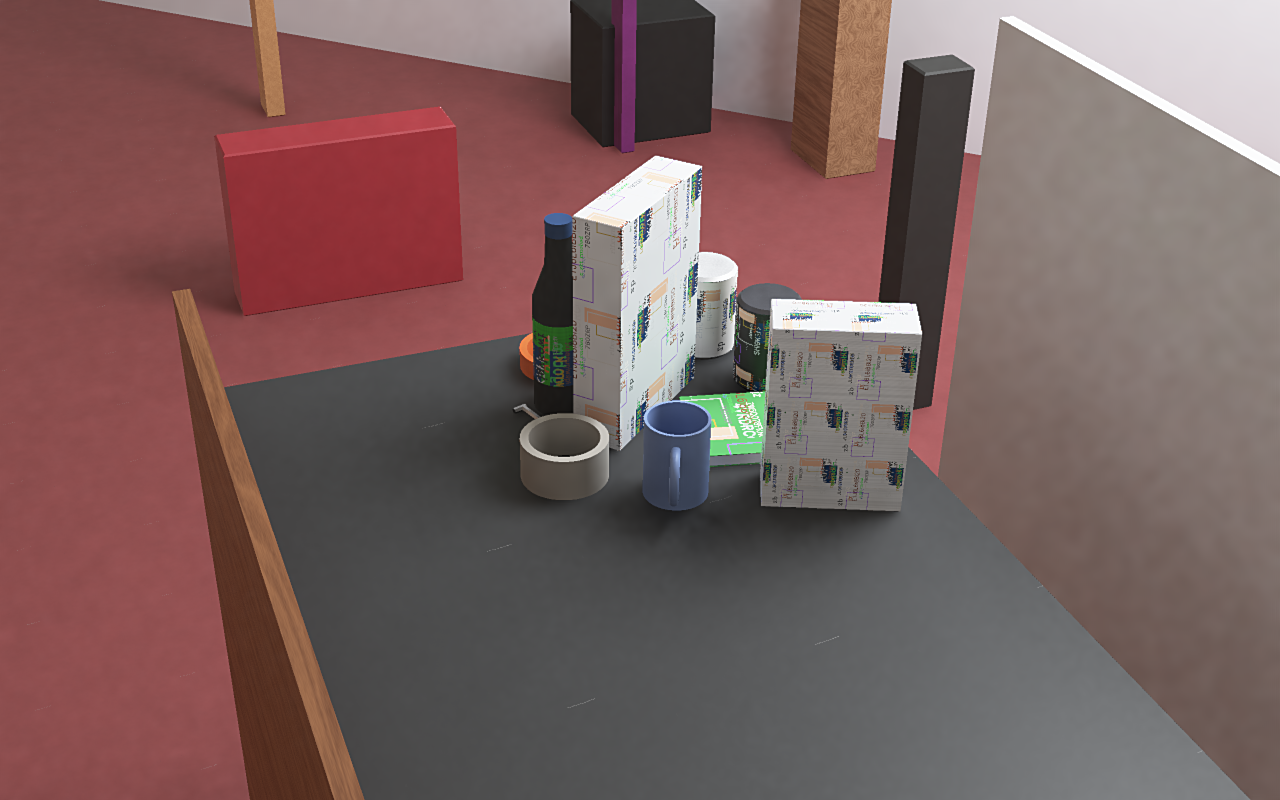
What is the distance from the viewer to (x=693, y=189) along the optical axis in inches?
69.12

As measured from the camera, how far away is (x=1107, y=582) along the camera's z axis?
2.031 meters

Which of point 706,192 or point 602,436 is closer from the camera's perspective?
point 602,436

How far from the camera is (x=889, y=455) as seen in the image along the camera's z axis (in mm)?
1641

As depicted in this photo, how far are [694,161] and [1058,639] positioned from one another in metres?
3.015

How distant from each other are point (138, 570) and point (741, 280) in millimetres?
1584

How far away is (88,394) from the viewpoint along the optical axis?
331.6cm

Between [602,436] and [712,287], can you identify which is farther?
[712,287]

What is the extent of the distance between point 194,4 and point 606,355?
4.072 metres

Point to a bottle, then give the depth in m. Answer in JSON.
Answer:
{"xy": [554, 320], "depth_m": 1.758}

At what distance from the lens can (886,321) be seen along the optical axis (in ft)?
5.202

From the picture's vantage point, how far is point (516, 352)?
1945 mm

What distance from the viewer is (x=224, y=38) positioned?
5165mm

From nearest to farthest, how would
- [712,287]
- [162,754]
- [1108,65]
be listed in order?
[712,287]
[162,754]
[1108,65]

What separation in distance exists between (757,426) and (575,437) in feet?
0.667

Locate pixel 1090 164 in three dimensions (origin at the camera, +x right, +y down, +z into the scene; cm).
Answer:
(53.1, -27.7, 190.7)

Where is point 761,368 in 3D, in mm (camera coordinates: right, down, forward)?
(139, -36, 1850)

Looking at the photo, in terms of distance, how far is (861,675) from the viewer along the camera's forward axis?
145.9 centimetres
